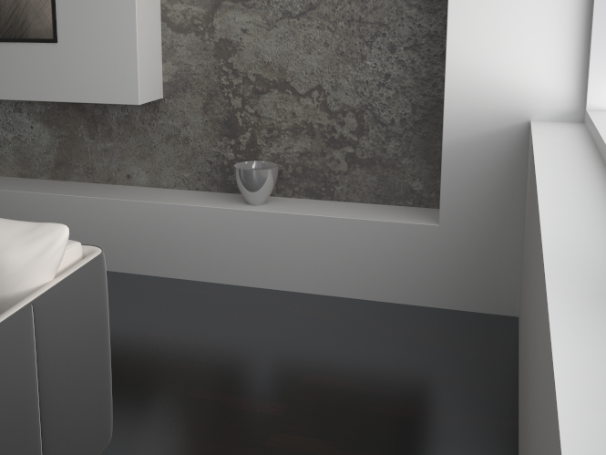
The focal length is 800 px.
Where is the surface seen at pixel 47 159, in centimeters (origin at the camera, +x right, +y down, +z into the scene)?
(-142, -38, 436)

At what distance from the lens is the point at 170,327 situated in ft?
11.3

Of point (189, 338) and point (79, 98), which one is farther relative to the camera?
point (79, 98)

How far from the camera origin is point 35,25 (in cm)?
385

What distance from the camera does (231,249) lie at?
3.91m

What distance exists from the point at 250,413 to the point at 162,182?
176 centimetres

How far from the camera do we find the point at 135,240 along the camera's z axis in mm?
4036

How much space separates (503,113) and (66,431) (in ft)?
7.19

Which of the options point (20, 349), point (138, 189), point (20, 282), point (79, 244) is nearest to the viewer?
point (20, 349)

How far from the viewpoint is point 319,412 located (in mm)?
2812

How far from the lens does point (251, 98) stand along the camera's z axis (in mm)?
3971

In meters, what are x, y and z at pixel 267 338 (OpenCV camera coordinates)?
(-0.15, 0.46, 3.37)

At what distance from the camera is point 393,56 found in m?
3.74

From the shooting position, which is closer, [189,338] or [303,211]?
[189,338]

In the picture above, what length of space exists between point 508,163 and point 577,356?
7.66 feet

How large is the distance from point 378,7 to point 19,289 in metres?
2.30

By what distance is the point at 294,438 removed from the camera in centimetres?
265

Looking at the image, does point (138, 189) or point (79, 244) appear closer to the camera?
point (79, 244)

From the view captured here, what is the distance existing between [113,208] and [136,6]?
1.02 meters

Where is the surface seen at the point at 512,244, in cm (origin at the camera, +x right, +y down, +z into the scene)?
(90, 7, 357)

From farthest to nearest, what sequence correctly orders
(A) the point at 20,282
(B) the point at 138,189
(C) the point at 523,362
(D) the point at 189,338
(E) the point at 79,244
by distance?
1. (B) the point at 138,189
2. (D) the point at 189,338
3. (C) the point at 523,362
4. (E) the point at 79,244
5. (A) the point at 20,282

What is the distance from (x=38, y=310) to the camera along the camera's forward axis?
6.52 feet

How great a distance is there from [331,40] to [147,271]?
1.48m
